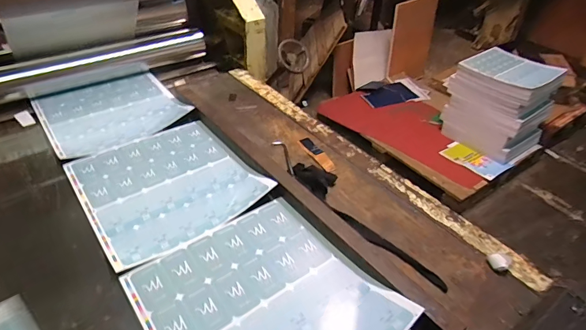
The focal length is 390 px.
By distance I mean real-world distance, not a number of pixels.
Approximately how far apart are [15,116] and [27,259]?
1.876ft

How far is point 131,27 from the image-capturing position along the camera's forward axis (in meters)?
1.237

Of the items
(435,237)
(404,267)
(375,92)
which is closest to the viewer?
(404,267)

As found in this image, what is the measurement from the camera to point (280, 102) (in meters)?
1.225

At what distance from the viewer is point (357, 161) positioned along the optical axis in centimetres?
99.1

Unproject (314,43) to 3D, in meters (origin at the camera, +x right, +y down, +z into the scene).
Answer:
(0.152, -0.877, 2.841)

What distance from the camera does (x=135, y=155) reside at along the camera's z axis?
3.227 ft

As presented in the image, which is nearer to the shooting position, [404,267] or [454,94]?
[404,267]

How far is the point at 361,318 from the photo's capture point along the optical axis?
0.645 meters

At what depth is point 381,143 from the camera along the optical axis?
2.260m

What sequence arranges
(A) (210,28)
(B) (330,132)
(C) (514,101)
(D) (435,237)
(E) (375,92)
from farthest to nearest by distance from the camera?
(E) (375,92) > (C) (514,101) > (A) (210,28) > (B) (330,132) > (D) (435,237)

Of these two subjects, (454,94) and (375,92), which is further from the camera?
(375,92)

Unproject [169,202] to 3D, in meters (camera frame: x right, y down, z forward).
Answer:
(-0.268, 0.082, 0.852)

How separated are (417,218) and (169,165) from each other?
58.8cm

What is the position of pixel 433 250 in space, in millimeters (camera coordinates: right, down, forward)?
(279, 170, 782)

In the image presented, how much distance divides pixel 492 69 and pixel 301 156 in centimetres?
154.7

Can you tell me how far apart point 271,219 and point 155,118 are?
50.8 centimetres

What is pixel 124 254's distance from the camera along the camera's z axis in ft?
2.421

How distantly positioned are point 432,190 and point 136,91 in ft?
4.785

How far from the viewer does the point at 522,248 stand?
82.46 inches

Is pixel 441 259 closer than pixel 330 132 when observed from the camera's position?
Yes

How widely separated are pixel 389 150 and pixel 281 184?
1.437 m

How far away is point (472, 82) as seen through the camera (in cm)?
207.7
